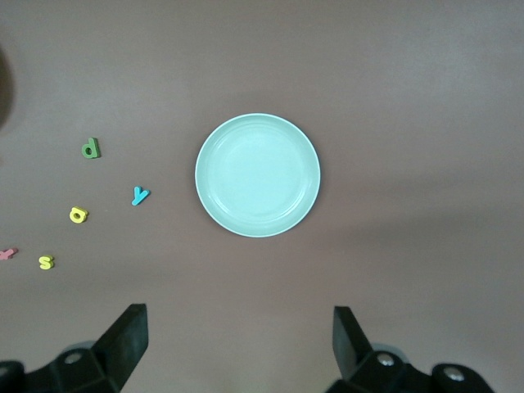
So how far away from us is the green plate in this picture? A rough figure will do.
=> Roughly 21 in from the viewpoint.
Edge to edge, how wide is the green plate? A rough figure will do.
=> About 8 in, judging by the image.
